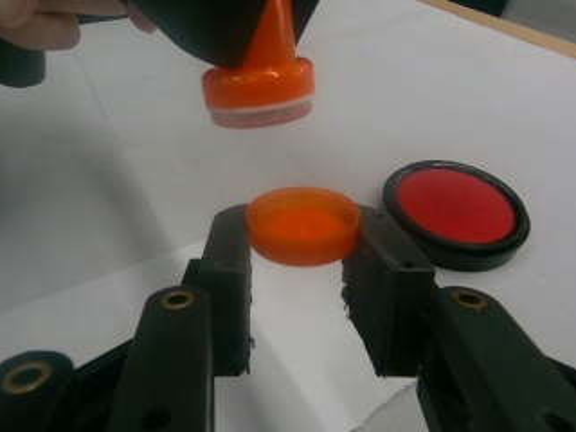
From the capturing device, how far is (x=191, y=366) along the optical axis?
0.174ft

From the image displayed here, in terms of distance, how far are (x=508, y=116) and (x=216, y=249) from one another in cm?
27.8

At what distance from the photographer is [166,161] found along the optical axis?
0.233 meters

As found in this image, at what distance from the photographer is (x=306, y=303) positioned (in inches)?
6.53

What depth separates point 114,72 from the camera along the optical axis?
31.2 centimetres

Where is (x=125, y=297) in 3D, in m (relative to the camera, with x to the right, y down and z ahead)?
(-0.070, 0.035, 0.164)

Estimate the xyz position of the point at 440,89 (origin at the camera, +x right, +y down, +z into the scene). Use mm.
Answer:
(118, -99, 311)

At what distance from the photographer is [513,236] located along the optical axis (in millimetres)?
182

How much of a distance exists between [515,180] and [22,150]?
298mm

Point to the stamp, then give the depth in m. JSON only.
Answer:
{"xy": [258, 85], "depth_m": 0.080}

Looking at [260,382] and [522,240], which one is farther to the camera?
[522,240]

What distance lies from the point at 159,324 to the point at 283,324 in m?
0.103

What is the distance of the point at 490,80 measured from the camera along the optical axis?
1.068 ft

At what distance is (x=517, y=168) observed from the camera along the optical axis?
240mm

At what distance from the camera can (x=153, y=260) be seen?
0.179 meters

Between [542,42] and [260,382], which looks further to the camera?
[542,42]

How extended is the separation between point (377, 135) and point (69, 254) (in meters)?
0.195
